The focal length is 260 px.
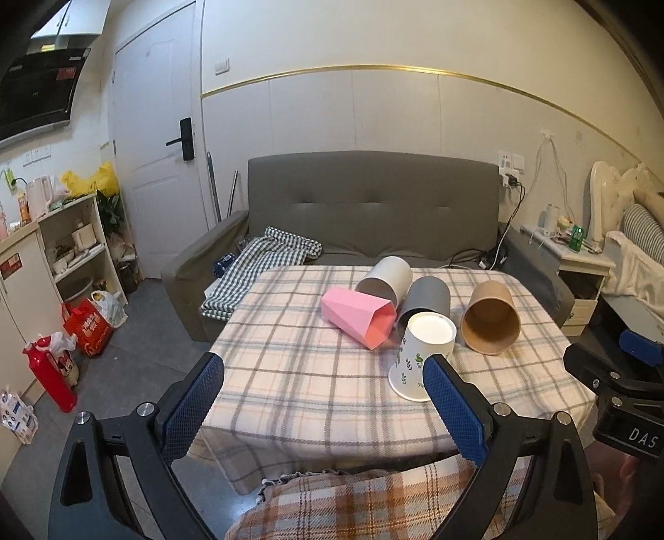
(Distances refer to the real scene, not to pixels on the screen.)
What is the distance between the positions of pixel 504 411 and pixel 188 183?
1.59 m

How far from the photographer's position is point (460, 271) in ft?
1.68

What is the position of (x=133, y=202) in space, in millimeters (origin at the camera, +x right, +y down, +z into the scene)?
(-1348, -582, 1384)

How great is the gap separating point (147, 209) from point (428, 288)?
5.865 ft

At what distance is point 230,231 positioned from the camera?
105.7 cm

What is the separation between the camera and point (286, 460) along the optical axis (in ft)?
0.75

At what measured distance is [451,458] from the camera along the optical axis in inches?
6.34

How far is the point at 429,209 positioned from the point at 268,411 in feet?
3.24

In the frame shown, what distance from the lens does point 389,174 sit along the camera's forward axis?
3.149 feet

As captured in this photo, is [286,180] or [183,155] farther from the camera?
[183,155]

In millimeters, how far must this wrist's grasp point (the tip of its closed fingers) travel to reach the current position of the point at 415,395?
177

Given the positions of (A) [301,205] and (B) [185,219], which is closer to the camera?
(A) [301,205]

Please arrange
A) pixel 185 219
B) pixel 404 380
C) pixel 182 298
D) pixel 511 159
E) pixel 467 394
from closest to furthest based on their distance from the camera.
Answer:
pixel 467 394
pixel 404 380
pixel 182 298
pixel 511 159
pixel 185 219

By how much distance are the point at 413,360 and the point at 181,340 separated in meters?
1.18

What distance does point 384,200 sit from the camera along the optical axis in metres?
1.00

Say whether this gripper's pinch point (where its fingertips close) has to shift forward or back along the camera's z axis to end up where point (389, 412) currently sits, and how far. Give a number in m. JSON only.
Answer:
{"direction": "forward", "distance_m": 0.110}

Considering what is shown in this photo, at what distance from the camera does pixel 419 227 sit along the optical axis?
1.00 metres

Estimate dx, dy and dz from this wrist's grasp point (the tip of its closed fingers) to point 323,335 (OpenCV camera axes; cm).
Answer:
(0.1, 3.7, 22.8)

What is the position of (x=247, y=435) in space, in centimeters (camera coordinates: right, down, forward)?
(-7.7, 15.5, 22.4)

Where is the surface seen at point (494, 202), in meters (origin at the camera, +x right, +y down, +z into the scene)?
(0.752, -0.359, 0.890)

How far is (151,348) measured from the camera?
3.415 ft

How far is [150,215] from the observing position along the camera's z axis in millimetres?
1411

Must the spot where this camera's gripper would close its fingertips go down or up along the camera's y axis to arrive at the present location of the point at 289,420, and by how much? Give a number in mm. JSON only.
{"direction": "down", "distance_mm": 106}

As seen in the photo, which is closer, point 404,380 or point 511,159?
point 404,380

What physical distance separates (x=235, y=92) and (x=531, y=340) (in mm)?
1459

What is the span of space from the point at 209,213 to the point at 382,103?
1.08 m

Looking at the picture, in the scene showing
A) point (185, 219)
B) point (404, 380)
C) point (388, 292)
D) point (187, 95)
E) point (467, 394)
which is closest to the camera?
point (467, 394)
